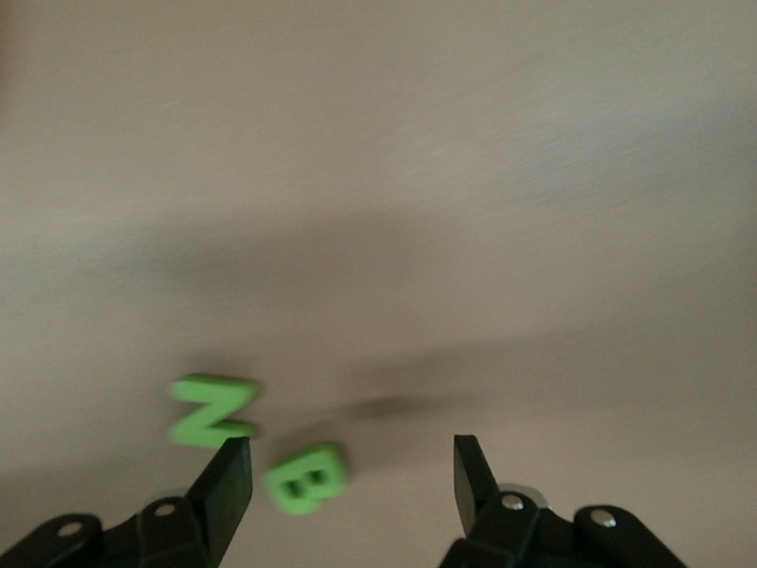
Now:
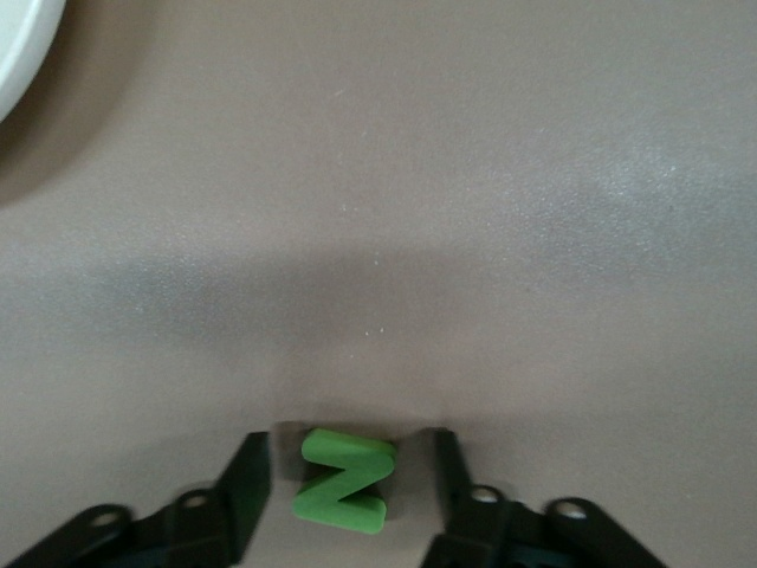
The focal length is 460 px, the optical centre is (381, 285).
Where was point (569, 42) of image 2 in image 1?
[351, 48]
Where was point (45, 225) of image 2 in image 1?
out of view
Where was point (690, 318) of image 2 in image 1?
[463, 267]
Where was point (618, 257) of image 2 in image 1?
[404, 222]
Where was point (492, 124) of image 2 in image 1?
[296, 121]
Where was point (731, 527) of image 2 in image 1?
[503, 420]
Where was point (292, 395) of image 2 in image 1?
[164, 350]
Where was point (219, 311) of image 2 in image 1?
[96, 288]
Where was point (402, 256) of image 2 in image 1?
[236, 233]
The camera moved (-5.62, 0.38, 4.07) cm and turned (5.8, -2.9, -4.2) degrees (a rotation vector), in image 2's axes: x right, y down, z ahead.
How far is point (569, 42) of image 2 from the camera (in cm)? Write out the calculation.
In image 1: (351, 48)
Lens distortion: small
With the camera's turn undone = (351, 48) rotated by (-5.8, 2.9, 4.2) degrees = (390, 104)
Shift in x = 390 − 569 = -179 px
Pixels from centre = 390 − 381 = 9 px
Depth = (focal length × move right − pixels from centre × move ahead) / shift = (460 × (-5.62) − 9 × 4.07) / (-179) = (-2585.2 − 36.63) / (-179) = -2621.83 / (-179) = 14.6 cm
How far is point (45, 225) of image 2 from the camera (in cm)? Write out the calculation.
In image 1: out of view, so can't triangulate
Depth ≈ 16.4 cm
